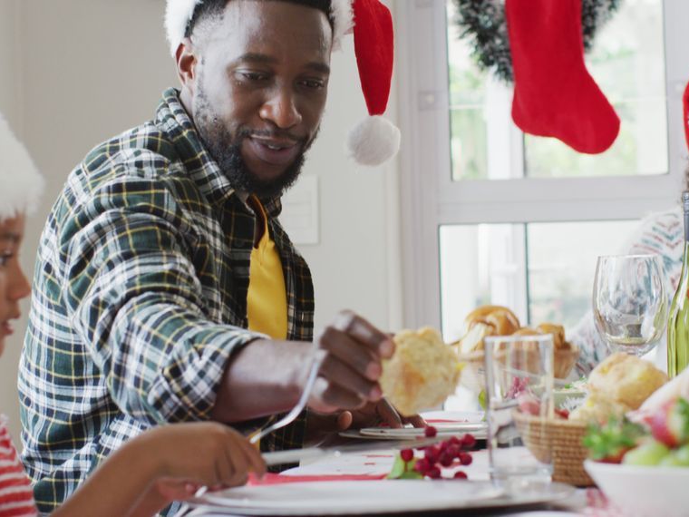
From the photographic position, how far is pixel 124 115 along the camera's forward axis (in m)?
2.90

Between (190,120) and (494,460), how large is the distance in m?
0.97

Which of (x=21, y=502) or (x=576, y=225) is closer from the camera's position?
(x=21, y=502)

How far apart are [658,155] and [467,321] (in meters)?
1.64

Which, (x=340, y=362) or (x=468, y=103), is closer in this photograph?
(x=340, y=362)

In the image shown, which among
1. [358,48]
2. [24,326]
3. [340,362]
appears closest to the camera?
[340,362]

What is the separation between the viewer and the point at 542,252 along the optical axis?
324 centimetres

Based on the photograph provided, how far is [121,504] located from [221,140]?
0.85 m

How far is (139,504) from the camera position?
103 centimetres

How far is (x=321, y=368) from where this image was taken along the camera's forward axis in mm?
905

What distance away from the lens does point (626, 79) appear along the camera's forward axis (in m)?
3.20

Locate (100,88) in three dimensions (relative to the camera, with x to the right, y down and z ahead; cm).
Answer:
(-61, -43, 290)

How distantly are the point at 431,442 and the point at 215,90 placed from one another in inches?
33.4

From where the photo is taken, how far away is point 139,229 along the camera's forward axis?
1.30m

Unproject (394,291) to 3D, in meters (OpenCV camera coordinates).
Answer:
(0.13, 0.09, 3.07)

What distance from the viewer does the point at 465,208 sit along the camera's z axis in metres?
3.21

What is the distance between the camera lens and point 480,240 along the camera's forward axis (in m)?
3.23

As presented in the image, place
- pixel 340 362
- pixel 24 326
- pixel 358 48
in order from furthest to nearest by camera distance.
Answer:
1. pixel 24 326
2. pixel 358 48
3. pixel 340 362

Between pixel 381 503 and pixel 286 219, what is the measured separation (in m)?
2.14

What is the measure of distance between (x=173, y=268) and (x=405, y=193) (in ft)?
6.51

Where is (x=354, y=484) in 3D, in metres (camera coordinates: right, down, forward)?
(0.01, 0.18, 0.94)

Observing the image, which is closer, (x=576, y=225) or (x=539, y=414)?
(x=539, y=414)

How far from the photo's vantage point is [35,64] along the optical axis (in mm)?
2906
